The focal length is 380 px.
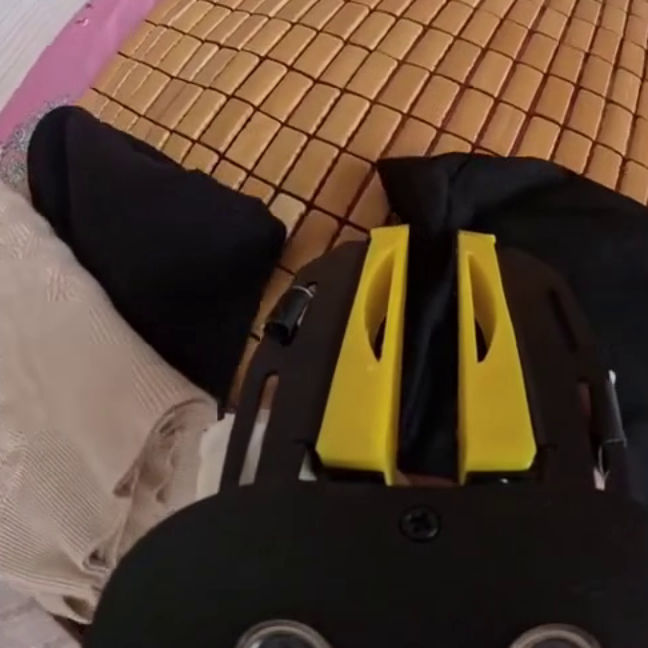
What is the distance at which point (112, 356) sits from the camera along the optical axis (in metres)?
0.16

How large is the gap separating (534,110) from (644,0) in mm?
224

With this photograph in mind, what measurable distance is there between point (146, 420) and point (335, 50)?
0.27 meters

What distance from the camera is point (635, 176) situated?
177 millimetres

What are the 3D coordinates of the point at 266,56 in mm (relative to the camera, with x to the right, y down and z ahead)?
(-59, -203, 249)

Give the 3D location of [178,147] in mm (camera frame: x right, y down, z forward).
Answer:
(-116, -122, 257)

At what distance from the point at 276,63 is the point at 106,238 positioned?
0.18 m

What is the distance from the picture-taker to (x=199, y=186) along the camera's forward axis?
16.8cm

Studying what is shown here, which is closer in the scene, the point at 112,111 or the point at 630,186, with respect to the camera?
the point at 630,186

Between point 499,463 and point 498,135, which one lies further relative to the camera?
point 498,135

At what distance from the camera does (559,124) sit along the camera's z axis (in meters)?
0.19

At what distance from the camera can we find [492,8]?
21.0 cm

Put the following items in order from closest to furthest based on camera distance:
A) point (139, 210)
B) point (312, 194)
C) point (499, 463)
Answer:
point (499, 463), point (139, 210), point (312, 194)

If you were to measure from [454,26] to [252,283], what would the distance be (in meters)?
0.25

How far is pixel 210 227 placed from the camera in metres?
0.17

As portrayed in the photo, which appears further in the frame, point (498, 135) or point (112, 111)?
point (112, 111)

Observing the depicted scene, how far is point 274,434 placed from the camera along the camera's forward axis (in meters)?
0.08

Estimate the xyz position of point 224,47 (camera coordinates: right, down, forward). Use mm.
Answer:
(-100, -220, 260)

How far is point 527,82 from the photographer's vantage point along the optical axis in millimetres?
200

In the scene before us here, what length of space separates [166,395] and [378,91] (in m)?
0.23

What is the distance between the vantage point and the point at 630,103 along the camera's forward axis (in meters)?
0.18

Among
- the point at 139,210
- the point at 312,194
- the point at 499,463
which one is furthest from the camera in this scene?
the point at 312,194

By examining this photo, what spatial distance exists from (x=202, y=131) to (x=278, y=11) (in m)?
0.13
